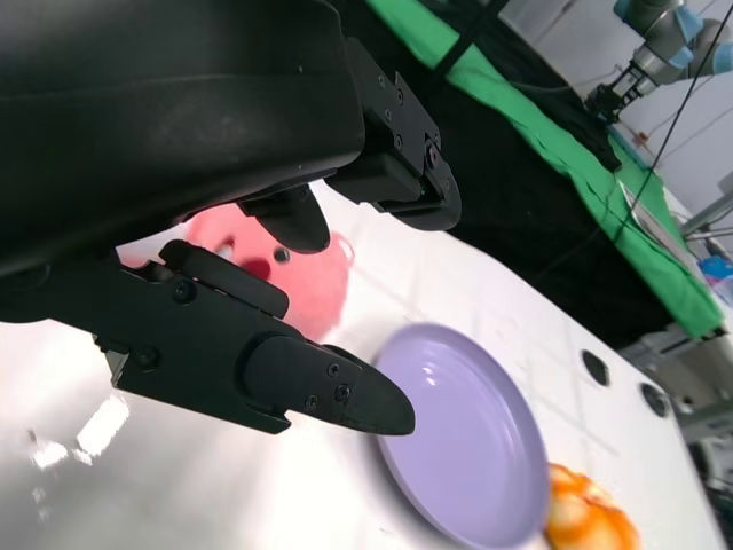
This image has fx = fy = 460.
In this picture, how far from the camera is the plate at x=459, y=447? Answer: The depth is 40.4 cm.
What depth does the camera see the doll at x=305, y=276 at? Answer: Around 29.3 cm.
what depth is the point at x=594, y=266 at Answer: About 92.3 cm.
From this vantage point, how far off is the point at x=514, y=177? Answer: I'd say 86.6 cm.
